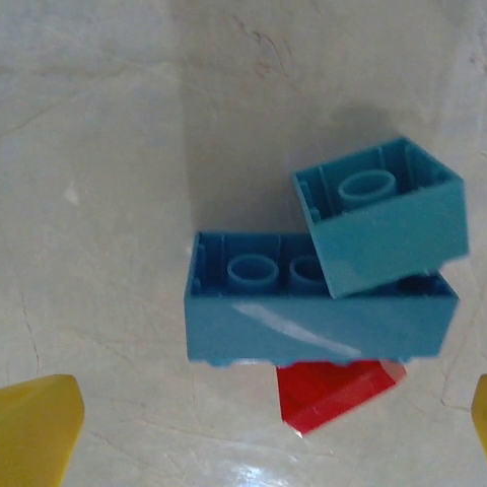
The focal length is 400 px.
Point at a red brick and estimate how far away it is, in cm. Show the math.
Pixel: (339, 391)
Edges: (279, 402), (389, 390)
Size in the image = sqrt((389 - 279)^2 + (402 - 390)^2) = 111 px
Actual size: about 3.1 cm
Distance = focal length * actual size / size in the image = 400 * 3.1 / 111 = 11.2 cm
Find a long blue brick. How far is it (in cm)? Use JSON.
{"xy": [321, 309], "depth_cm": 9.0}
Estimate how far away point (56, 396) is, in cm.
8.3
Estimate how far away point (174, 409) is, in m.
0.150
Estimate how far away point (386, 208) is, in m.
0.079
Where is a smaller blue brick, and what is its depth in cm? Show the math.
Pixel: (381, 213)
Edges: (313, 239), (464, 188)
Size in the image = sqrt((464 - 313)^2 + (239 - 188)^2) = 159 px
Actual size: about 3.1 cm
Distance = focal length * actual size / size in the image = 400 * 3.1 / 159 = 7.8 cm
